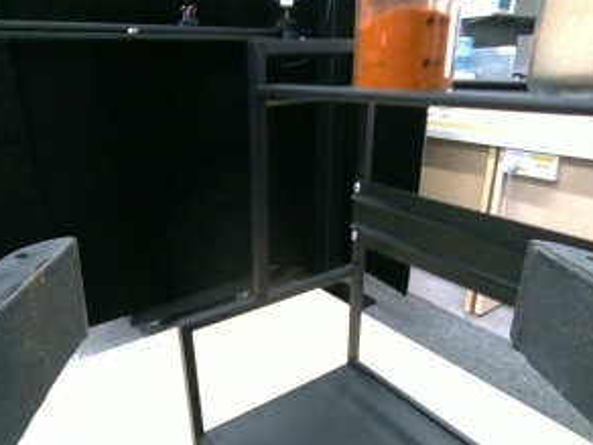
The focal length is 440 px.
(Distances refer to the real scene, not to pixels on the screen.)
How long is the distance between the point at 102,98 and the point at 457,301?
1541 mm

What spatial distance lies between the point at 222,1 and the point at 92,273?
0.97 metres

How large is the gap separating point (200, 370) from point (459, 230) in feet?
1.06

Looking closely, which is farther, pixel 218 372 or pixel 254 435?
pixel 218 372

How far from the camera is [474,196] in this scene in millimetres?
1746

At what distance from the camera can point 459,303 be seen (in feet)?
6.12

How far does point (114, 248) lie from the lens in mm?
1381

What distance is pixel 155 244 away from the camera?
1.47m

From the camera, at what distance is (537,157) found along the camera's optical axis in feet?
4.99

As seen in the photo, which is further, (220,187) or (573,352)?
(220,187)

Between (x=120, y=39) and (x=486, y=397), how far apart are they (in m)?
1.25

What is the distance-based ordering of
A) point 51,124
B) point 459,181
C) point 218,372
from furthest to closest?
point 459,181 → point 51,124 → point 218,372

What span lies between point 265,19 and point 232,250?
839 mm

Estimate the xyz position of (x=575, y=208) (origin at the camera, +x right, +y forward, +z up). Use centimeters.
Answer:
(87.2, 146.9, 4.5)

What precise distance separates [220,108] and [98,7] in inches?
18.76

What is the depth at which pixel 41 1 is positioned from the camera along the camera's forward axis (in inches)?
42.57

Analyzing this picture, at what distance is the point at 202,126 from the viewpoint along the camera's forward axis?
4.792 feet

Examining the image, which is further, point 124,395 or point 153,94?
point 153,94

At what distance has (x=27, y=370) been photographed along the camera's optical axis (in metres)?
0.07

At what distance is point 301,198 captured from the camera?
1753 mm

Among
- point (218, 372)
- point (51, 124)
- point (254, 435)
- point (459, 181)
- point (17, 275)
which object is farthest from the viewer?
point (459, 181)

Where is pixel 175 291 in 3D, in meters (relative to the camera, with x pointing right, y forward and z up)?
(-0.443, 1.580, -0.252)

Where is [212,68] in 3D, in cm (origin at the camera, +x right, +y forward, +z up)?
(-27.9, 143.1, 50.8)
